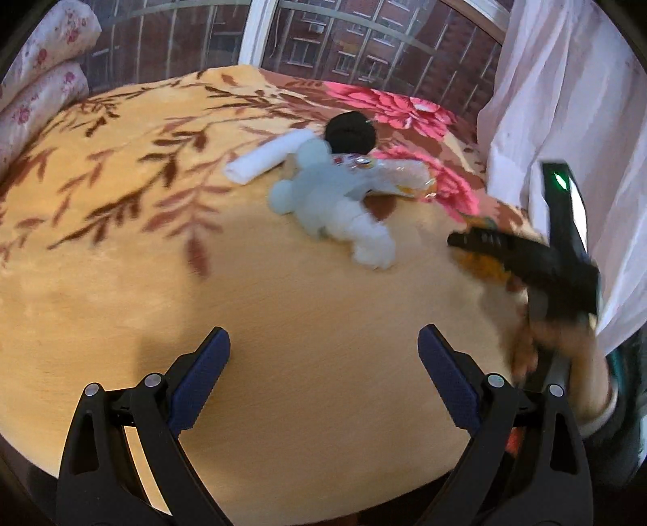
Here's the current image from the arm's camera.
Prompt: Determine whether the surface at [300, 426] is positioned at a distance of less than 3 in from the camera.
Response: no

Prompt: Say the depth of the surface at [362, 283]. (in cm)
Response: approximately 18.4 cm

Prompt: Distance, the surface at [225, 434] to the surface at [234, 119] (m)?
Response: approximately 0.362 m

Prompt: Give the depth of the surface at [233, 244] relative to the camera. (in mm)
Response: approximately 175 mm

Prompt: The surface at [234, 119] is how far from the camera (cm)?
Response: approximately 29.6 cm

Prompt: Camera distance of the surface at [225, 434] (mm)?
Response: approximately 89 mm

